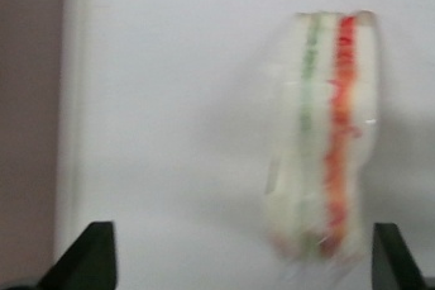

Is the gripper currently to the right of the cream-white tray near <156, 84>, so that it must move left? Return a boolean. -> True
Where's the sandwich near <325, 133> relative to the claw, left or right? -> Right.
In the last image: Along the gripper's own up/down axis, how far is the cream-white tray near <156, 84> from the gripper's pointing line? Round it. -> Up: 2 cm.
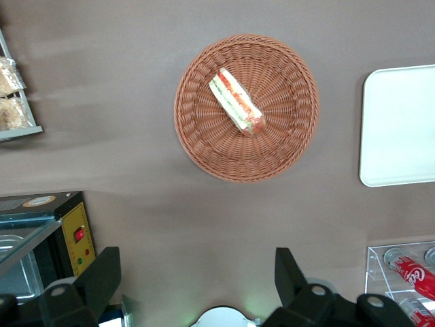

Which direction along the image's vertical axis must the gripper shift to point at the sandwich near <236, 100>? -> Up.
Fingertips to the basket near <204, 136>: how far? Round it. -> Approximately 44 cm.
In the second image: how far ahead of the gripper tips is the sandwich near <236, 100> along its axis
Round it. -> Approximately 35 cm.
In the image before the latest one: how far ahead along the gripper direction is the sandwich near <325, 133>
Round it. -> Approximately 10 cm.
